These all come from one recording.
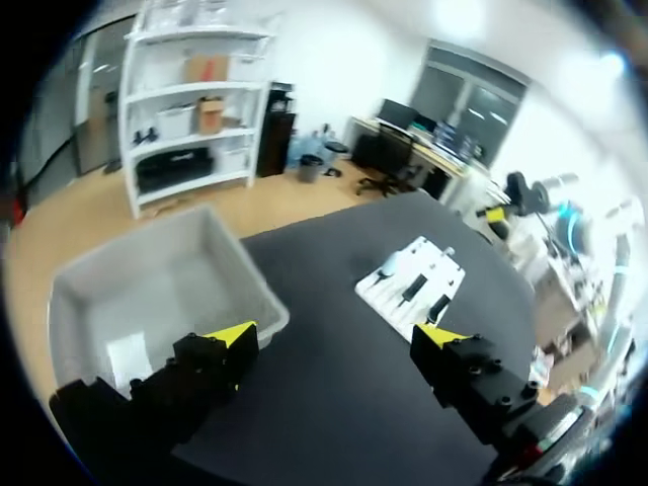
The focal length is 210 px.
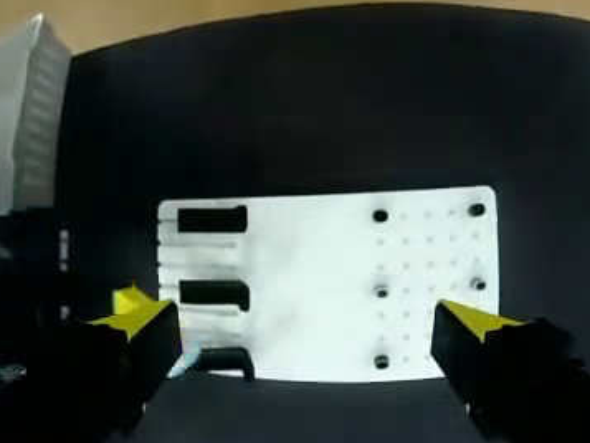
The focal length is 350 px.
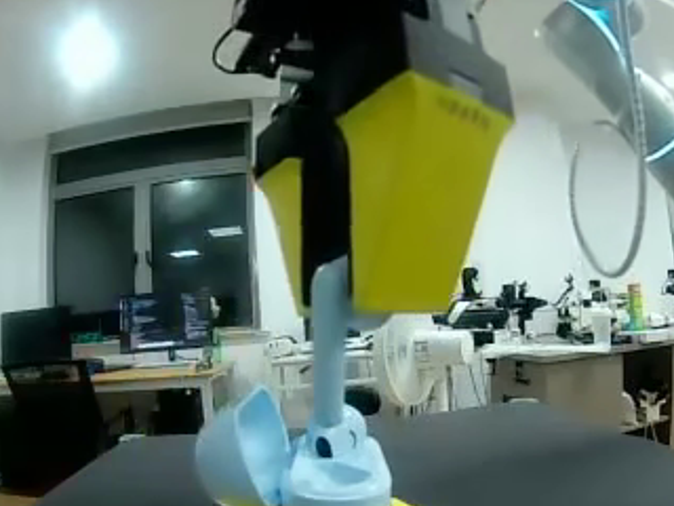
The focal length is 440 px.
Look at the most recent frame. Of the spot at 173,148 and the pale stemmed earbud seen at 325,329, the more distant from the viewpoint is the spot at 173,148.
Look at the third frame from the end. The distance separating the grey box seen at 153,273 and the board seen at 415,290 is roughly 1.5 ft.
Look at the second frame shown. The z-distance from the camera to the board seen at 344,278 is 0.9 ft.
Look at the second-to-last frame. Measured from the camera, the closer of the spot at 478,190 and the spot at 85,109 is the spot at 478,190.
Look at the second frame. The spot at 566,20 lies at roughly 0.8 ft from the camera.
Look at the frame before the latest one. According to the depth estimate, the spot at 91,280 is 1.1 ft from the camera.
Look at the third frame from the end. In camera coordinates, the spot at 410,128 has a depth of 8.2 ft.
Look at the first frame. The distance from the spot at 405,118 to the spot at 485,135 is 3.7 ft.
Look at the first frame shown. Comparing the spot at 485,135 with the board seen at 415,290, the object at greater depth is the spot at 485,135.
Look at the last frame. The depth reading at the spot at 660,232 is 9.3 ft.
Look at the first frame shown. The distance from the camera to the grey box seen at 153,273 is 0.8 ft.
